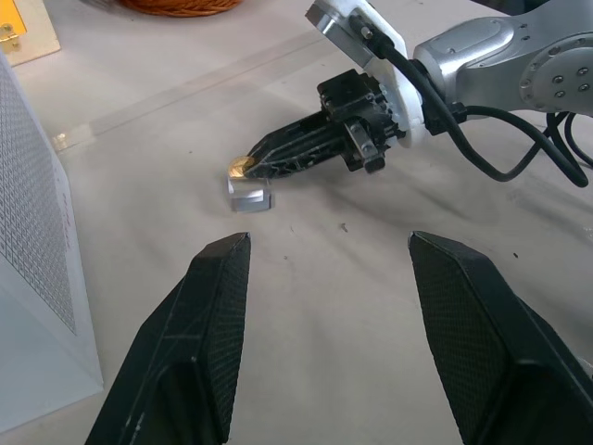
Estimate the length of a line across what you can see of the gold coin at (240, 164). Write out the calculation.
Real span: about 1.9 cm
Edges: (231, 177), (247, 156)
Apparent span = sqrt((247 - 231)^2 + (177 - 156)^2) = 26 px
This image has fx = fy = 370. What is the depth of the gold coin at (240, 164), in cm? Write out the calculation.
Depth = focal length * real span / apparent span = 370 * 1.9 / 26 = 27.0 cm
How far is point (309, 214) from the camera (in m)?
0.28
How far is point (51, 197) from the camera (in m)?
0.22
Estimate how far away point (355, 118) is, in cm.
22.7
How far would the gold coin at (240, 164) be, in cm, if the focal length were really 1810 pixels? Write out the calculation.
Depth = focal length * real span / apparent span = 1810 * 1.9 / 26 = 132.3 cm
